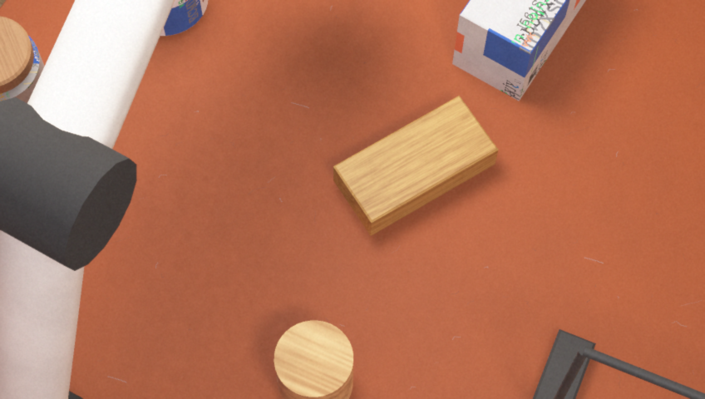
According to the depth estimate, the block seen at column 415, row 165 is 114 centimetres from the camera.
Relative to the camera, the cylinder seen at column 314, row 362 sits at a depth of 105 centimetres.
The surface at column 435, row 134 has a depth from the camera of 116 centimetres.
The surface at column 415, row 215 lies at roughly 116 centimetres from the camera.
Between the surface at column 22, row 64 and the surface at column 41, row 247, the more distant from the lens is the surface at column 22, row 64.
